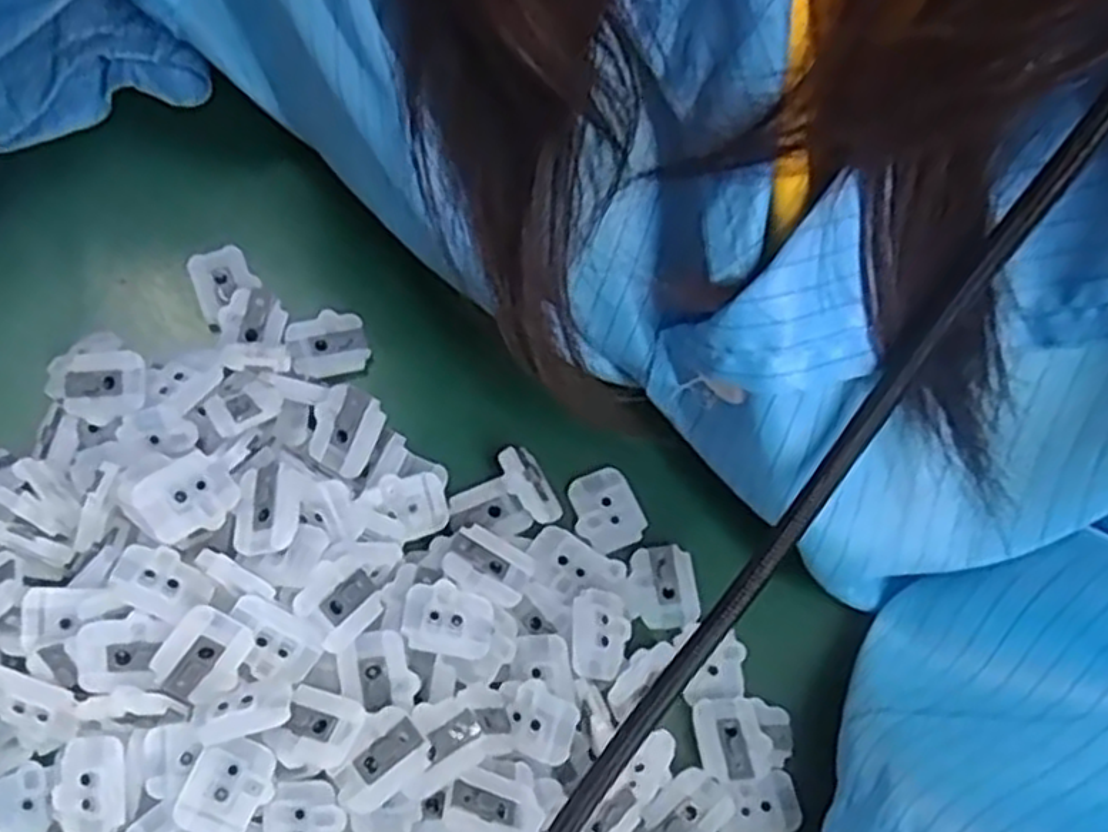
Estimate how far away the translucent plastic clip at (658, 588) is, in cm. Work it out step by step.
Edges: (666, 544), (666, 633)
True size ≈ 2.3 cm
Size in the image = 633 - 544 = 89 px
Focal length ≈ 930 px
Distance from the camera = focal length × true size / size in the image = 930 × 2.3 / 89 = 24.0 cm
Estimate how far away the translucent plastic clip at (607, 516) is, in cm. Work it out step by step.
Edges: (589, 473), (620, 550)
True size ≈ 2.2 cm
Size in the image = √((620 - 589)² + (550 - 473)²) = 83 px
Distance from the camera = focal length × true size / size in the image = 930 × 2.2 / 83 = 24.7 cm
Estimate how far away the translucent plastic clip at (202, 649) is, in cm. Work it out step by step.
Edges: (224, 613), (177, 701)
True size ≈ 2.1 cm
Size in the image = √((224 - 177)² + (701 - 613)²) = 100 px
Distance from the camera = focal length × true size / size in the image = 930 × 2.1 / 100 = 19.5 cm
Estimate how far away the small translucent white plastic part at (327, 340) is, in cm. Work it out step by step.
Edges: (284, 345), (368, 345)
True size ≈ 2.3 cm
Size in the image = 368 - 284 = 84 px
Distance from the camera = focal length × true size / size in the image = 930 × 2.3 / 84 = 25.5 cm
